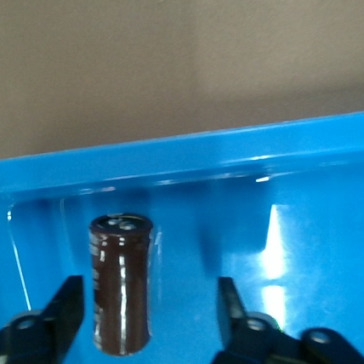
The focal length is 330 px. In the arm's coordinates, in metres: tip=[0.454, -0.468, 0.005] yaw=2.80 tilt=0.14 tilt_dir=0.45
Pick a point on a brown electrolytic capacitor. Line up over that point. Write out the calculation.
Brown electrolytic capacitor: pixel (121, 281)
Going straight down, the gripper lands at: (149, 303)
Error right in the image ≈ -0.009 m
Error up in the image ≈ 0.020 m
Image right, in the arm's axes = (cos(yaw), sin(yaw)) = (cos(2.80), sin(2.80)) = (-0.942, 0.335)
Image up, in the arm's axes = (-sin(yaw), cos(yaw)) = (-0.335, -0.942)
Move = error right × image right + error up × image up = -0.009 × (-0.942, 0.335) + 0.020 × (-0.335, -0.942) = (0.002, -0.022) m
Target = tip + move = (0.454, -0.468) + (0.002, -0.022) = (0.456, -0.490) m
Length of the move = √(0.002² + (-0.022)²) = 0.022 m
Lined up before moving (within 0.02 m)? 0.022 ≥ 0.02, so no
